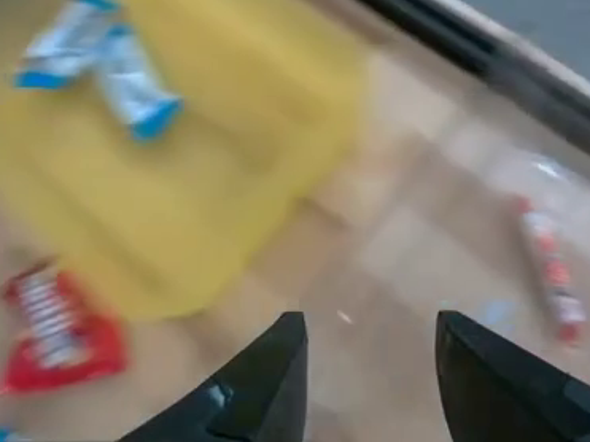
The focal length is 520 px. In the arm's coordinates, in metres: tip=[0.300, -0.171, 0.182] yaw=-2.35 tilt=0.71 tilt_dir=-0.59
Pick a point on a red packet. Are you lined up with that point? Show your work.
Red packet: pixel (70, 342)
Spot straight below the gripper: (409, 397)
Offset right in the image ≈ -0.191 m
Offset up in the image ≈ 0.032 m
Image right, in the arm's axes = (cos(yaw), sin(yaw)) = (cos(-2.35), sin(-2.35)) = (-0.703, -0.711)
Image up, in the arm's axes = (-sin(yaw), cos(yaw)) = (0.711, -0.703)
Move = offset right · image right + offset up · image up = -0.191 · (-0.703, -0.711) + 0.032 · (0.711, -0.703) = (0.157, 0.113) m
New position = tip + move = (0.300, -0.171) + (0.157, 0.113) = (0.457, -0.058) m
Length of the move = √(0.157² + 0.113²) = 0.193 m
Lined up (within 0.02 m)? 0.193 ≥ 0.02, so no
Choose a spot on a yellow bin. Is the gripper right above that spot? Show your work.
Yellow bin: pixel (155, 213)
Spot straight below the gripper: (409, 397)
Offset right in the image ≈ -0.154 m
Offset up in the image ≈ 0.113 m
Image right, in the arm's axes = (cos(yaw), sin(yaw)) = (cos(-2.35), sin(-2.35)) = (-0.703, -0.711)
Image up, in the arm's axes = (-sin(yaw), cos(yaw)) = (0.711, -0.703)
Move = offset right · image right + offset up · image up = -0.154 · (-0.703, -0.711) + 0.113 · (0.711, -0.703) = (0.189, 0.030) m
New position = tip + move = (0.300, -0.171) + (0.189, 0.030) = (0.489, -0.141) m
Length of the move = √(0.189² + 0.030²) = 0.191 m
Lined up (within 0.02 m)? 0.191 ≥ 0.02, so no
